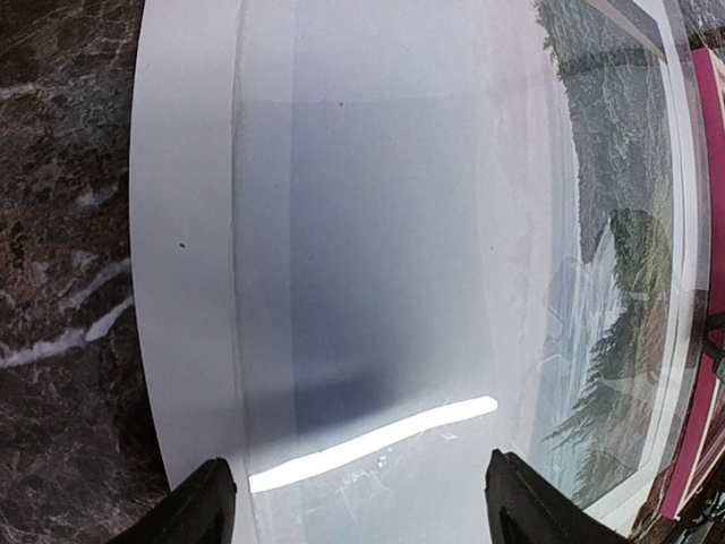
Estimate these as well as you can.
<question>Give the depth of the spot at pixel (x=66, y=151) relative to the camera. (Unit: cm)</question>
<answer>7.5 centimeters</answer>
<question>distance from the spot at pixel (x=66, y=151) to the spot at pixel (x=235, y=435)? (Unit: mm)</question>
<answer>87 millimeters</answer>
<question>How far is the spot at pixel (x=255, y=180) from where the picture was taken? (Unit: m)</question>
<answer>0.092 meters</answer>
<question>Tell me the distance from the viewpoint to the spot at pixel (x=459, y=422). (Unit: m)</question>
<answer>0.123 meters</answer>
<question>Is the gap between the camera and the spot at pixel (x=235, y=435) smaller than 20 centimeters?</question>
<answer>yes</answer>
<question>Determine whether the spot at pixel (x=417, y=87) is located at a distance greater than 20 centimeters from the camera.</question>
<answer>no</answer>
